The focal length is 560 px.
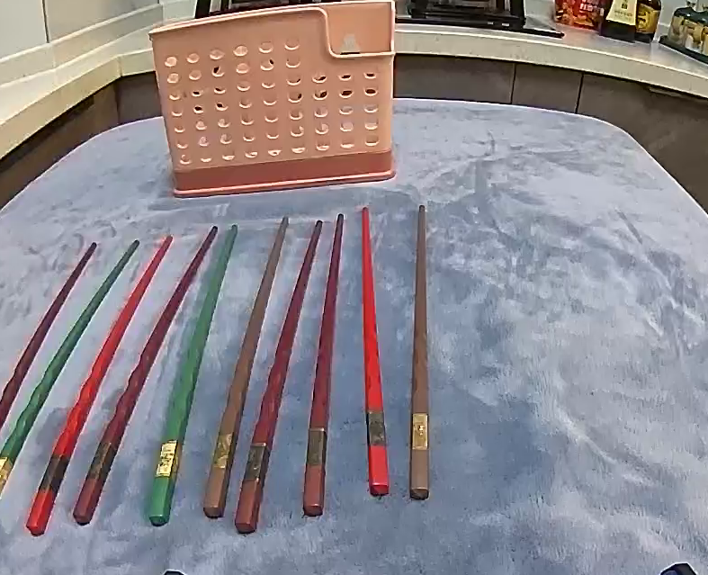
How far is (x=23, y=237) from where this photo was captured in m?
0.435

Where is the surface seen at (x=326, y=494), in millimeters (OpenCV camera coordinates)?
(-12, 79, 204)

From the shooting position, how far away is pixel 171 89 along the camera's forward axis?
40.7 cm

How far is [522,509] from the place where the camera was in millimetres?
191

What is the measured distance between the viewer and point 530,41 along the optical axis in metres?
0.841

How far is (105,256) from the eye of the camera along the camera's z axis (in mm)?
383

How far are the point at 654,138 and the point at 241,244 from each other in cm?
87.1

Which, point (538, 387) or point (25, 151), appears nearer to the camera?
point (538, 387)

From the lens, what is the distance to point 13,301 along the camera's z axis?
0.347 meters

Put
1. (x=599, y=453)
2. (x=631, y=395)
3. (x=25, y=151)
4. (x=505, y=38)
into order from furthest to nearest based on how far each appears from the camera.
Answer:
(x=505, y=38), (x=25, y=151), (x=631, y=395), (x=599, y=453)

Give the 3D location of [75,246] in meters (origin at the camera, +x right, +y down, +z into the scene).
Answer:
(-0.220, -0.043, 0.404)

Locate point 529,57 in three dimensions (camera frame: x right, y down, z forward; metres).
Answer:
(0.273, -0.402, 0.854)

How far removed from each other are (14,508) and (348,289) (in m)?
0.212

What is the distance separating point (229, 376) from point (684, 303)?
268 millimetres

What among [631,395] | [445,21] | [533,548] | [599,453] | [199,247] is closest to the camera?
[533,548]

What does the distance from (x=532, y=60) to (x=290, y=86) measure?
2.000 ft

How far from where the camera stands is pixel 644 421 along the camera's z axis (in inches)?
8.86

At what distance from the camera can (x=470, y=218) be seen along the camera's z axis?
1.271 ft

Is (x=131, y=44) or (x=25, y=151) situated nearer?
(x=25, y=151)

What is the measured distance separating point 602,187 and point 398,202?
0.182m

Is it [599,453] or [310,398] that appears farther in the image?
[310,398]

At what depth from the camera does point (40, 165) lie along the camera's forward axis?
0.669 m

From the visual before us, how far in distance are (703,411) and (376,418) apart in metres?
0.159
